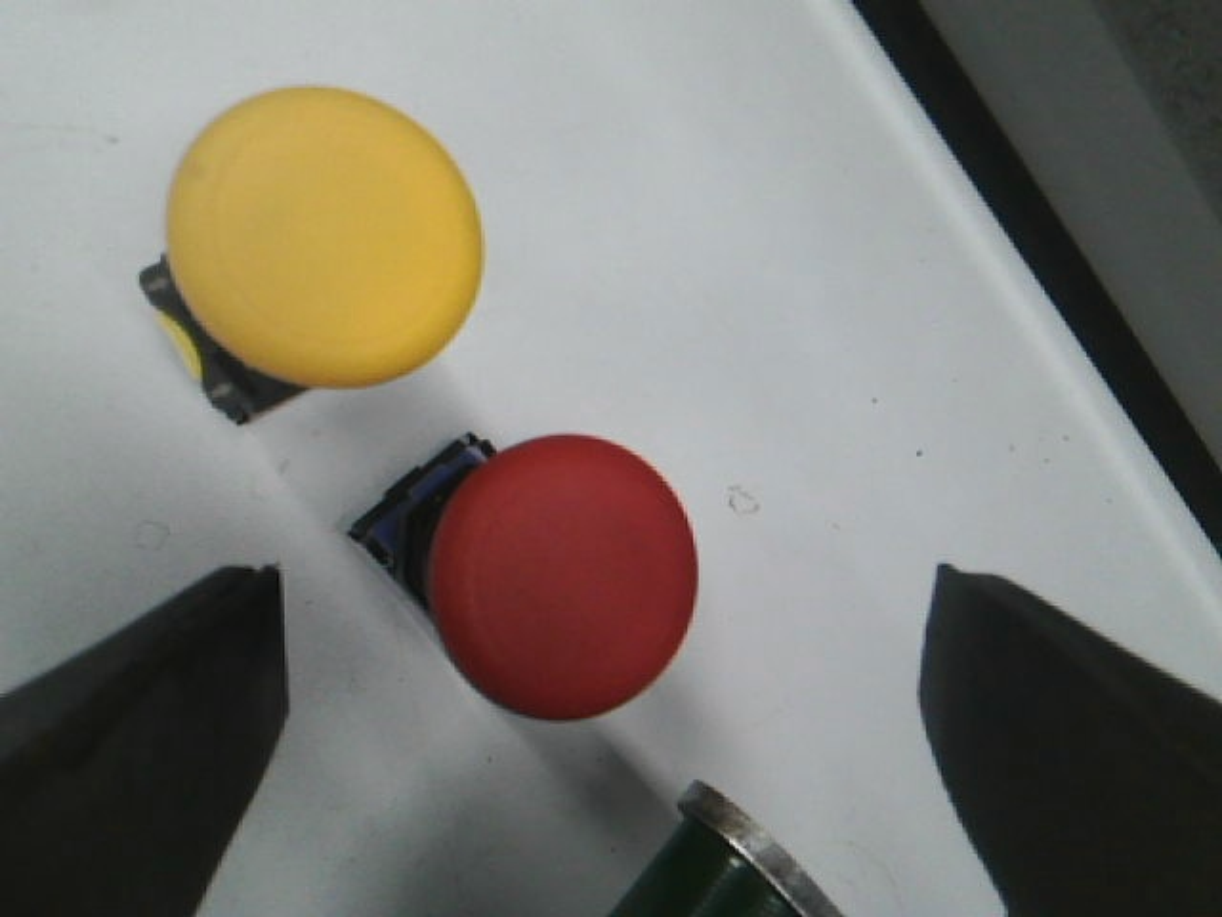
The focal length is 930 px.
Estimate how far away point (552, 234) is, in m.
0.211
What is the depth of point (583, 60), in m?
0.218
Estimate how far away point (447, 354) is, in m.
0.198
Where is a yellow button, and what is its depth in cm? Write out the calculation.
Location: (325, 253)
Endpoints: (168, 237), (480, 237)
Size in pixels = 480 − 168 = 312 px
Actual size ≈ 3.7 cm
Depth = focal length × actual size / size in pixels = 930 × 3.7 / 312 = 11.0 cm
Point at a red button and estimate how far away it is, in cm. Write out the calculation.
Location: (562, 564)
Endpoints: (562, 436), (562, 717)
Size in pixels = 717 − 436 = 281 px
Actual size ≈ 3.8 cm
Depth = focal length × actual size / size in pixels = 930 × 3.8 / 281 = 12.6 cm
